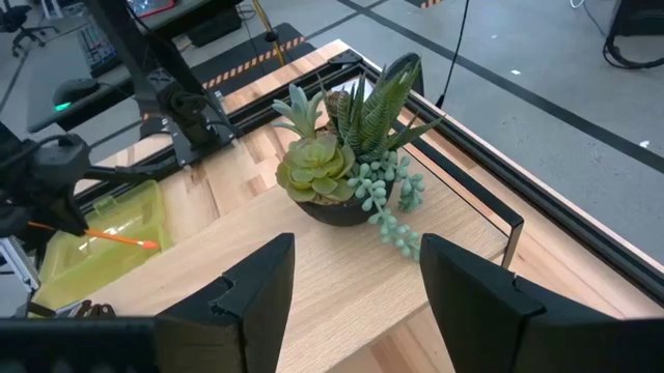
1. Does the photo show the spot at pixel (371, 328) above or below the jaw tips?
Below.
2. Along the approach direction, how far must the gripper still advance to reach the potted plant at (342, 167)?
16.3 centimetres forward.
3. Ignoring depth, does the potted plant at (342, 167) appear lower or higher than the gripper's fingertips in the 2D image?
Higher.
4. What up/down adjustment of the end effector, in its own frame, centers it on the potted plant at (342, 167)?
2.3 centimetres down.
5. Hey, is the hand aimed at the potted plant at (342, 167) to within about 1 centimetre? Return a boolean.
False
